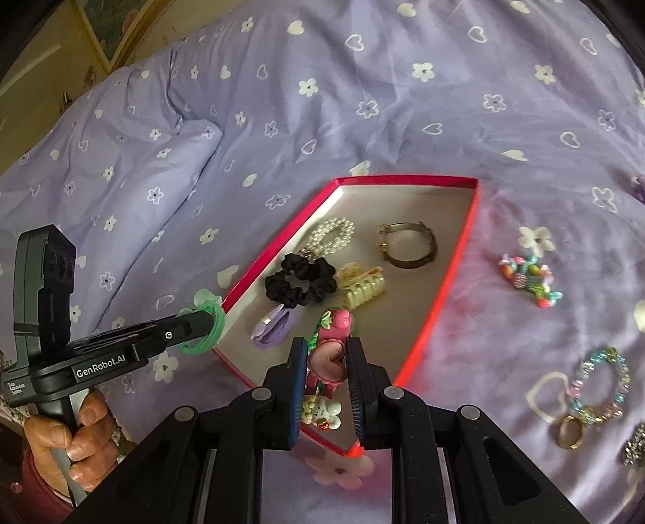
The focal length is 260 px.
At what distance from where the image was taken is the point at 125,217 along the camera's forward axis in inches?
19.10

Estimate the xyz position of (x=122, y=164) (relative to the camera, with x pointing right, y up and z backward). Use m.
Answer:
(-0.613, 0.312, -0.568)

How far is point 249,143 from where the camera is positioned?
0.58 metres

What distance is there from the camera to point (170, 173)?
56.1cm

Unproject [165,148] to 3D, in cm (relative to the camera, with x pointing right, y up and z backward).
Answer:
(-44.8, 33.4, -58.3)

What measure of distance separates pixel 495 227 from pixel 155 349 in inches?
12.07

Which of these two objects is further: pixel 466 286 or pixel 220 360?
pixel 220 360

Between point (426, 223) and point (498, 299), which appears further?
point (426, 223)

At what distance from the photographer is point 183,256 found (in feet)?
1.40

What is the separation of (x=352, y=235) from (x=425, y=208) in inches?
3.58

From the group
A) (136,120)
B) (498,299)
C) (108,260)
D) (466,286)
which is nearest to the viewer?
(498,299)

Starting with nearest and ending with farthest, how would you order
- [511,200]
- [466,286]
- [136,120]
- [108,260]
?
[466,286] < [511,200] < [108,260] < [136,120]

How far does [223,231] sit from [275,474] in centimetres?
38.3

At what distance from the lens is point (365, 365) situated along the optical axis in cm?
9.4

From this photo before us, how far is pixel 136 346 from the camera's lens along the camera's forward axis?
11.2 centimetres

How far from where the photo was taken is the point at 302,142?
1.609 ft

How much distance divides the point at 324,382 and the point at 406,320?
106 mm

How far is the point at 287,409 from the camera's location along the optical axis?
0.07m

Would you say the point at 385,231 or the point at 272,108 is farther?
the point at 272,108

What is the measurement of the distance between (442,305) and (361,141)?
1.136 ft

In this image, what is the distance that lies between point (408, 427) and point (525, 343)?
0.477 ft

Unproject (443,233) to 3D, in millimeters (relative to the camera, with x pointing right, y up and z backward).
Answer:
(120, 29, -235)

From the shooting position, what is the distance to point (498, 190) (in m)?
0.24
